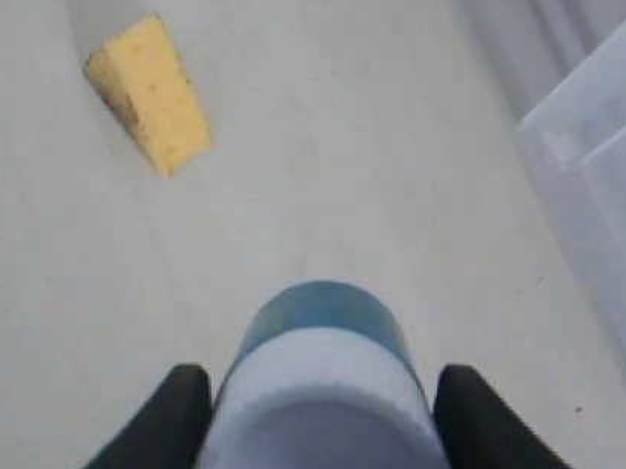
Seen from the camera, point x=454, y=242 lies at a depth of 41.3 cm.
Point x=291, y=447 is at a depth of 9.4 cm.
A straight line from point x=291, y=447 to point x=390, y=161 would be 33.7 cm long.
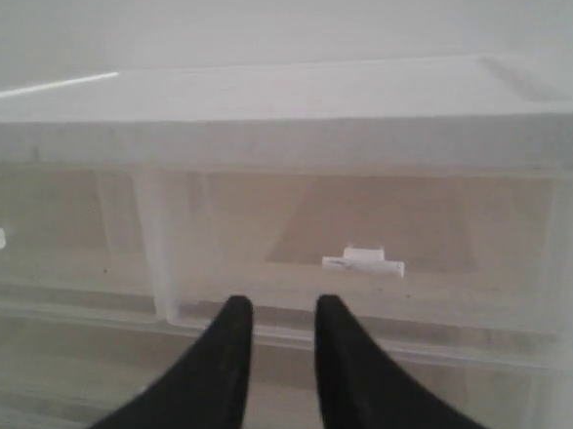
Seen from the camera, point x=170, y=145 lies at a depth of 18.7 cm.
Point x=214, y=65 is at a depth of 44.6 cm.
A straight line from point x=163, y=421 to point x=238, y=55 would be 40.6 cm long.
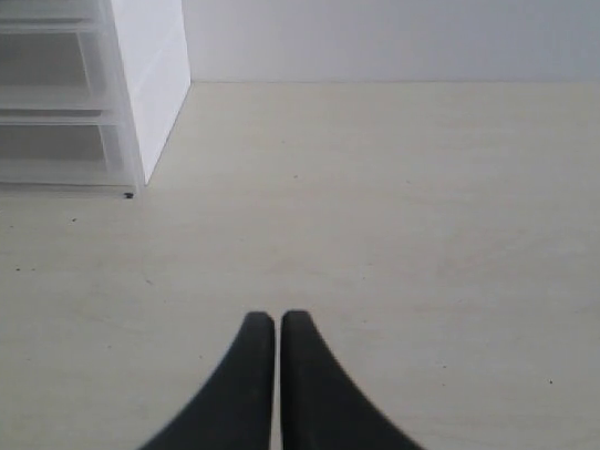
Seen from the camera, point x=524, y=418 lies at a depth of 30.5 cm.
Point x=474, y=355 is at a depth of 33.8 cm.
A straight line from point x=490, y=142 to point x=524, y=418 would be 31.3 cm long.
